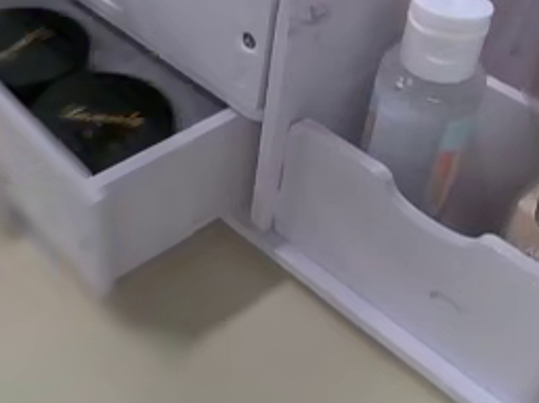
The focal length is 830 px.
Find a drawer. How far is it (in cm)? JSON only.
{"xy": [116, 219], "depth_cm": 26.0}
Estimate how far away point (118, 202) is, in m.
0.255
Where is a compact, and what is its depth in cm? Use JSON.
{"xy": [32, 47], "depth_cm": 31.5}
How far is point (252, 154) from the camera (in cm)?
28.4
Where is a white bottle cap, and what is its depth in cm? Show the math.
Location: (447, 15)
Opposite edges: (407, 25), (484, 45)
Size in pixels = sqrt((484 - 407)^2 + (45 - 25)^2) = 80 px
True size ≈ 2.1 cm
Distance from the camera = focal length * true size / size in pixels = 830 * 2.1 / 80 = 21.8 cm
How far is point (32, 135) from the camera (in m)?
0.266
